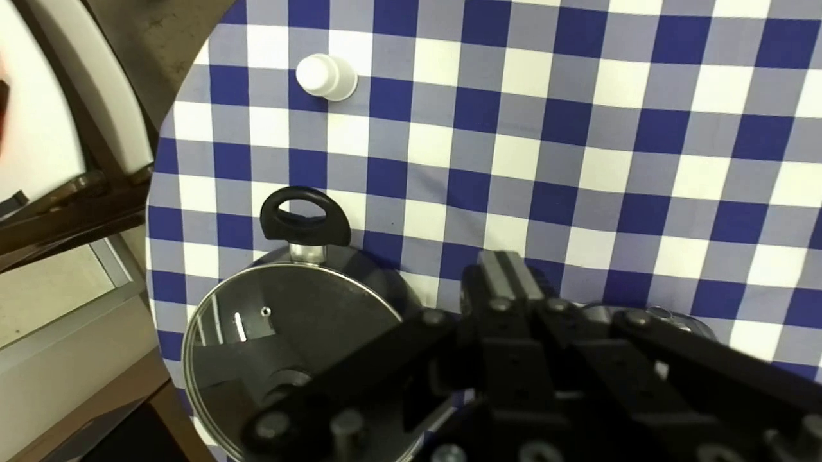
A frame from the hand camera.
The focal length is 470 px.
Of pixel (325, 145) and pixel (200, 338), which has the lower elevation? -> pixel (325, 145)
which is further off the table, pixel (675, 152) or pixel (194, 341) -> pixel (194, 341)
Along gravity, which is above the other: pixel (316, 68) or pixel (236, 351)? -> pixel (236, 351)
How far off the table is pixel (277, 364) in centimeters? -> 11.8
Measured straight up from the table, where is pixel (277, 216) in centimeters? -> 11.0
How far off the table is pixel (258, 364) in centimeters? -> 11.7
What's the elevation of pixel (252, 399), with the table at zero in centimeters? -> 11.6
